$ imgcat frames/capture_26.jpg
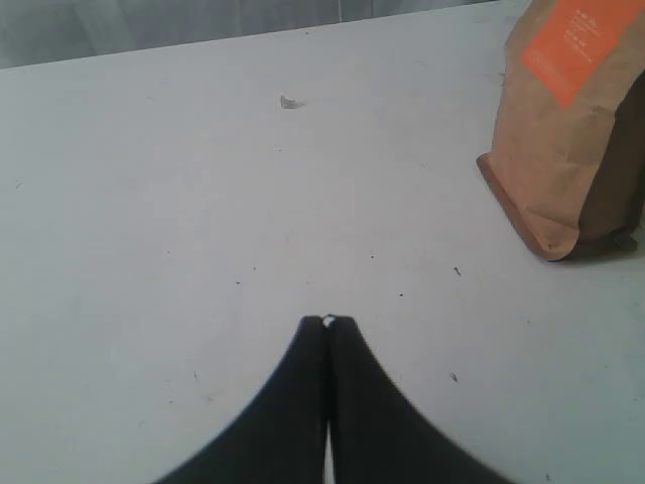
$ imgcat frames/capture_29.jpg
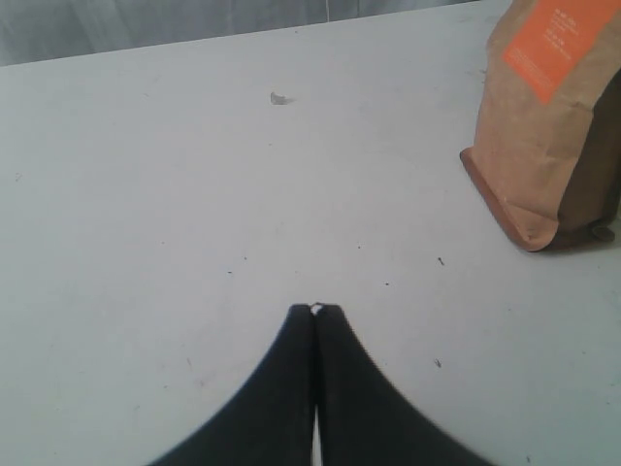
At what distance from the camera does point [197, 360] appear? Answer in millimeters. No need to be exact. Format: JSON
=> {"answer_mm": 283}
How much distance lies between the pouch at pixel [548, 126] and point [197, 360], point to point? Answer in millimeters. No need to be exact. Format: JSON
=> {"answer_mm": 244}
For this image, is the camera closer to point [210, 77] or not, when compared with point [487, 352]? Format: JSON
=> {"answer": false}
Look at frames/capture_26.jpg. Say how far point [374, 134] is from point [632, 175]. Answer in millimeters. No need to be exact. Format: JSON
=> {"answer_mm": 224}
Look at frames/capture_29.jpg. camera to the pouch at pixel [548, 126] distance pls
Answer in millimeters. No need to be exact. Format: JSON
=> {"answer_mm": 274}
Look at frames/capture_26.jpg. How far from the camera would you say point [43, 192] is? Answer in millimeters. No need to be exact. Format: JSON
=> {"answer_mm": 440}
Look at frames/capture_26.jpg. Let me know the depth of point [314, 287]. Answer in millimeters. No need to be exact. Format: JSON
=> {"answer_mm": 322}
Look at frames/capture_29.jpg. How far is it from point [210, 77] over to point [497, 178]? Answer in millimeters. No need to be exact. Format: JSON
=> {"answer_mm": 378}
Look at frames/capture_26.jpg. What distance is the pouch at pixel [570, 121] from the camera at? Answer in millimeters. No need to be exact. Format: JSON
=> {"answer_mm": 272}
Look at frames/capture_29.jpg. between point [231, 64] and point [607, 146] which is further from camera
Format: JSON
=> {"answer": "point [231, 64]"}
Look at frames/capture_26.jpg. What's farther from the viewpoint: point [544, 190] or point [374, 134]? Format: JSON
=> {"answer": "point [374, 134]"}
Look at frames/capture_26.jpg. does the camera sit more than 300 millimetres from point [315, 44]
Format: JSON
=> {"answer": true}
